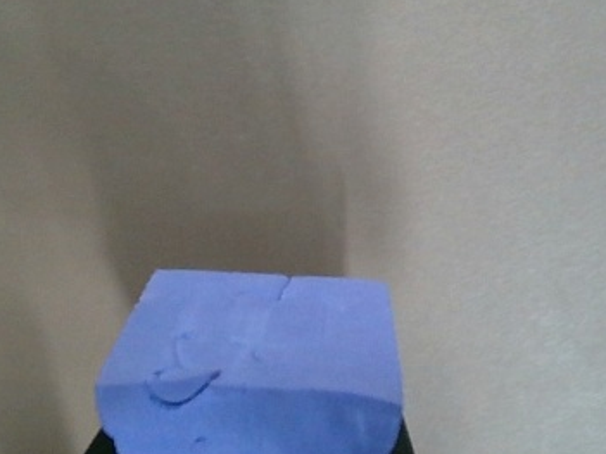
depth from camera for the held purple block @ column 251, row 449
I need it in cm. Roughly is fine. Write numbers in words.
thirteen centimetres
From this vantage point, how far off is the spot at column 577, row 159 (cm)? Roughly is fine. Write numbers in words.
twenty centimetres
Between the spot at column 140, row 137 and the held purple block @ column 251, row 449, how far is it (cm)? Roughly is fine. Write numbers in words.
twelve centimetres
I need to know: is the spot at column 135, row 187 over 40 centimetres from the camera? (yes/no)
no
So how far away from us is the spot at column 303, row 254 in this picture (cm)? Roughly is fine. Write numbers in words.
twenty-one centimetres
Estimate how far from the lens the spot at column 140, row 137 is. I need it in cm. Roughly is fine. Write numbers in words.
twenty-one centimetres
